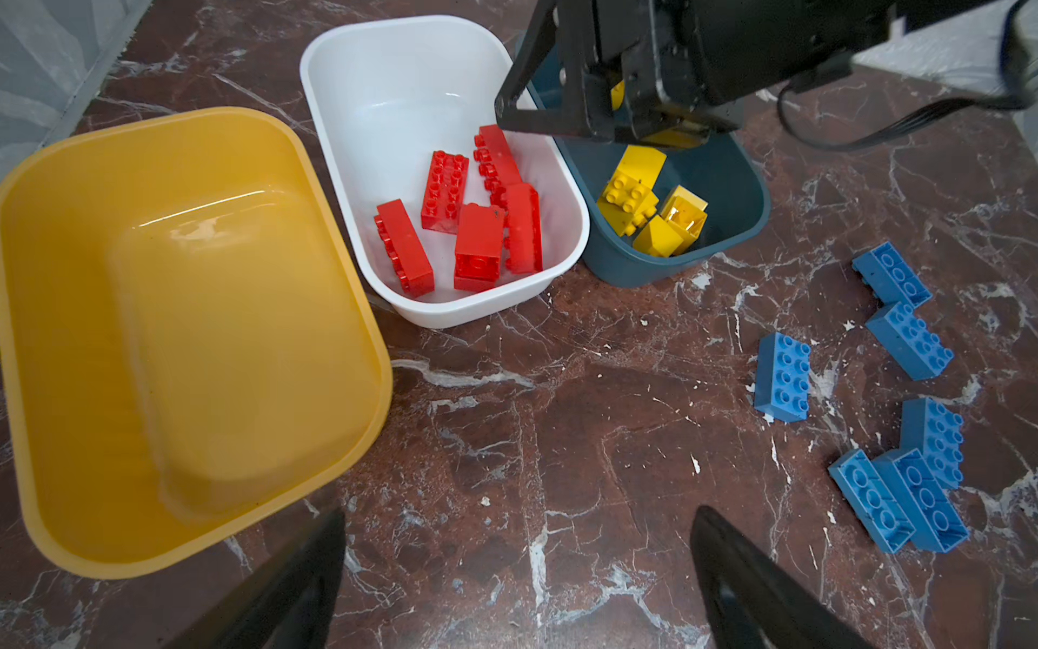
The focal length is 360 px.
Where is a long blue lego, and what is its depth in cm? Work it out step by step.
Location: (780, 399)
Endpoints: (779, 419), (786, 335)
Size in the image = √((786 - 779)² + (419 - 335)²) = 84 px
True size ≈ 6.7 cm
Depth = focal length × true size / size in the image = 360 × 6.7 / 84 = 28.7 cm
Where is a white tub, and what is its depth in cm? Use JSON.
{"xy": [401, 82], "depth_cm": 33.6}
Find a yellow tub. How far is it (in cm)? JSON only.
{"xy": [200, 375], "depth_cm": 24.5}
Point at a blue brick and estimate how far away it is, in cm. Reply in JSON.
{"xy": [873, 503], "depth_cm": 29.0}
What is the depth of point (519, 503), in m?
0.26
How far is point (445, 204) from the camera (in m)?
0.30
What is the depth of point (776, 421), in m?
0.31
